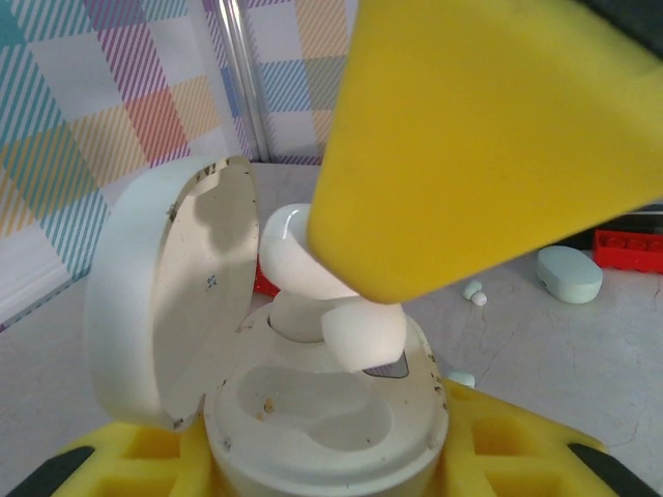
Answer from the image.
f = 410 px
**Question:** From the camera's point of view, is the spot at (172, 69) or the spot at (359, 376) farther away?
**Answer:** The spot at (172, 69).

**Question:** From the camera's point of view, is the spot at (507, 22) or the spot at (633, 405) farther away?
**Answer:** The spot at (633, 405).

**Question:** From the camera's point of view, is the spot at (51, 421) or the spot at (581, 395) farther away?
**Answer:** The spot at (51, 421).

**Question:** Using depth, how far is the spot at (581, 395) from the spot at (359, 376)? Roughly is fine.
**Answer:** About 28 centimetres.

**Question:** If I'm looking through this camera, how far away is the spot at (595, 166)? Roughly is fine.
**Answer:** About 3 centimetres.

